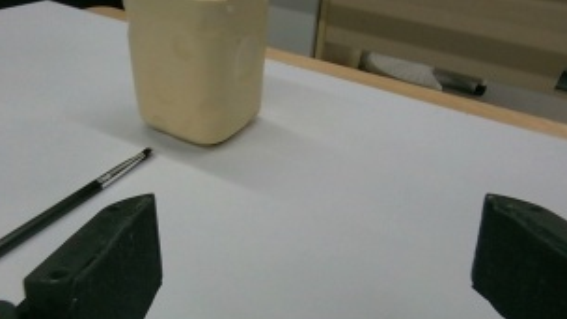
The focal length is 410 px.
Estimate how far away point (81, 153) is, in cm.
29.3
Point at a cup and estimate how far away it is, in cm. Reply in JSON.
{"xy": [194, 8], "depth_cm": 24.4}
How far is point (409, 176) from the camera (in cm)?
30.0
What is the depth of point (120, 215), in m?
0.08
